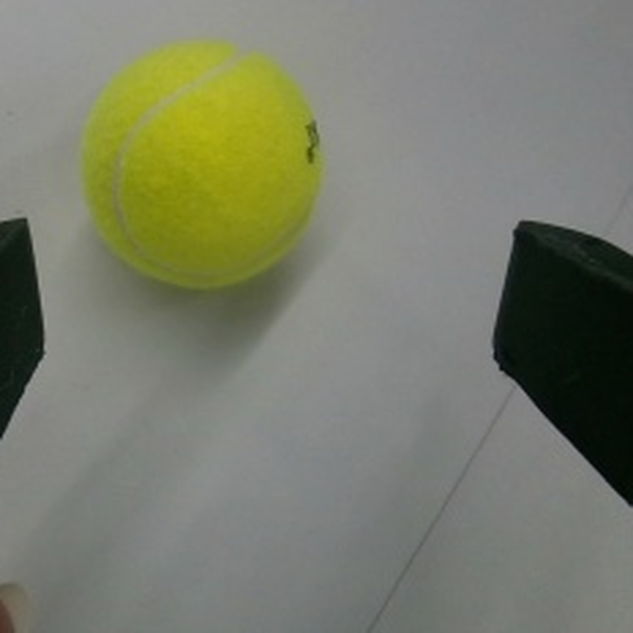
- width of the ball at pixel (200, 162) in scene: 5.9 cm
